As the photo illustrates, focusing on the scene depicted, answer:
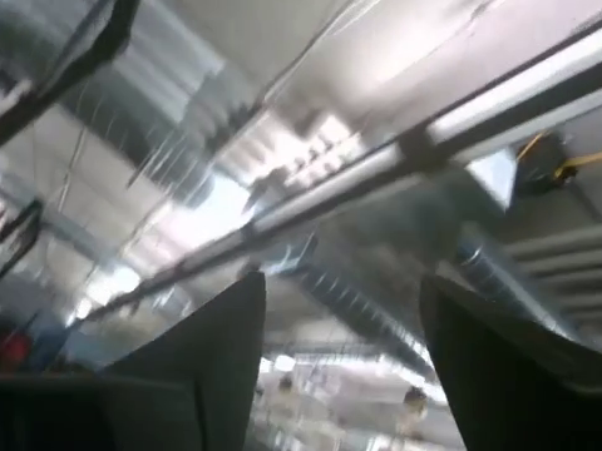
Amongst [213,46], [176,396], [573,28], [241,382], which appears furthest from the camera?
[213,46]

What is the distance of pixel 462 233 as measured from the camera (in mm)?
2041

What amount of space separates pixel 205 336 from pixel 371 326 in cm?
261.5

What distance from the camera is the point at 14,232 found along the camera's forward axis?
1.998 m

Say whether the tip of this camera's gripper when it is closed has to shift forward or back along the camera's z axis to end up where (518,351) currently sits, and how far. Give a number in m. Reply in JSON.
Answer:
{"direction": "back", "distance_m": 0.044}

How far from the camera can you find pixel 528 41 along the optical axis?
140.9cm

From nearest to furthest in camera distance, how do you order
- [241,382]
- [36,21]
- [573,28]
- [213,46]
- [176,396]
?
[176,396] < [241,382] < [573,28] < [213,46] < [36,21]

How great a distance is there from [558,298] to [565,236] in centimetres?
56.9

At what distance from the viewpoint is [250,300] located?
9.3cm

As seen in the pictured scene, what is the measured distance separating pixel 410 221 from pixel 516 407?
6.851 feet

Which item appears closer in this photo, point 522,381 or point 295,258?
point 522,381

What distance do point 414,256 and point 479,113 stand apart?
1034mm

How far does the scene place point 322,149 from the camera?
2057mm

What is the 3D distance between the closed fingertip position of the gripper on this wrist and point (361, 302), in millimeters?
2427

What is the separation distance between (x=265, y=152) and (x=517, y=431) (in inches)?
84.96

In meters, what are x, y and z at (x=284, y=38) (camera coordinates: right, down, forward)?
(-0.069, -0.754, 1.645)

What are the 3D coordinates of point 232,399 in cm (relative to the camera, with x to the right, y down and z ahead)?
(-1.3, 3.3, 7.8)

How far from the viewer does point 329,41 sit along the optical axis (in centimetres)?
162.4

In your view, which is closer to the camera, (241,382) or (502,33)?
(241,382)

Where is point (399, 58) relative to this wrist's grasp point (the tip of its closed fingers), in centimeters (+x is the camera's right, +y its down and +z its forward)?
(37.2, -66.7, 148.3)

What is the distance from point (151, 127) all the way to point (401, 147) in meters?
1.410

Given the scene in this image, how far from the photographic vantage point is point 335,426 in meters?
3.481

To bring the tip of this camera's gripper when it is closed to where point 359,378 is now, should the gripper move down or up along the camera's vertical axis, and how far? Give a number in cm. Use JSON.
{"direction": "down", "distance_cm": 128.2}

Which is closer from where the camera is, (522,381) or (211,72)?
(522,381)

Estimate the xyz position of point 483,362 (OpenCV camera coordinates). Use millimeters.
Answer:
(33, 25, 74)

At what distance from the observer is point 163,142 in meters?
2.329

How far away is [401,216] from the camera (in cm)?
207.6
